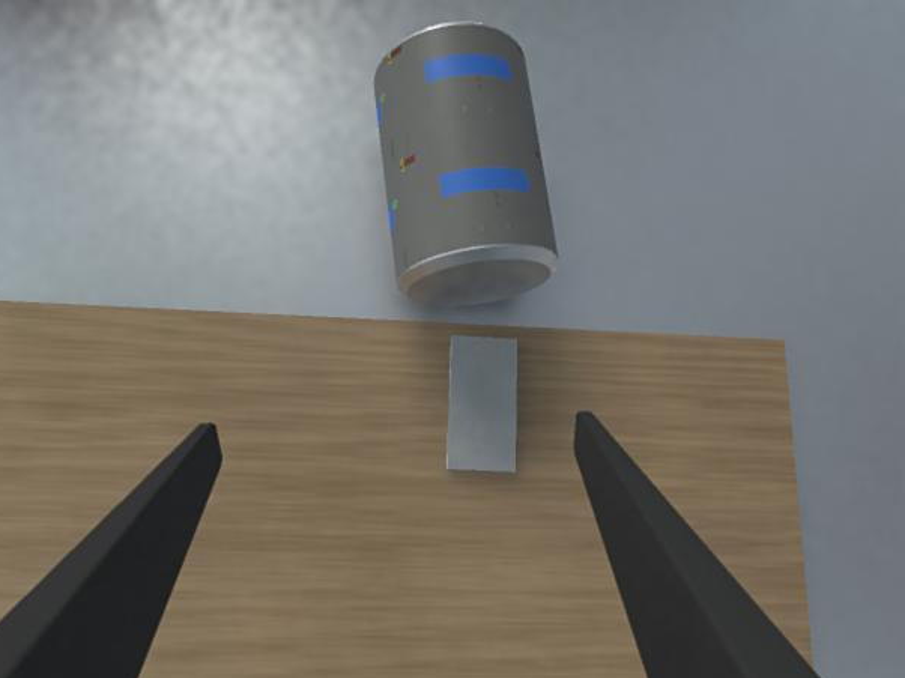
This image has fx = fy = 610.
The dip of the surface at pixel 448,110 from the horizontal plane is 16°.
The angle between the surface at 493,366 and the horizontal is 0°.
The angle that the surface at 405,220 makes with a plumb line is 29°.
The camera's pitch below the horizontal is 75°.
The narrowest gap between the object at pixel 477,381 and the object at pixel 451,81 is 15 mm.
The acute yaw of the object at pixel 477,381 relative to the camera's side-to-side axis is 88°.
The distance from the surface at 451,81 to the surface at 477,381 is 135 mm.
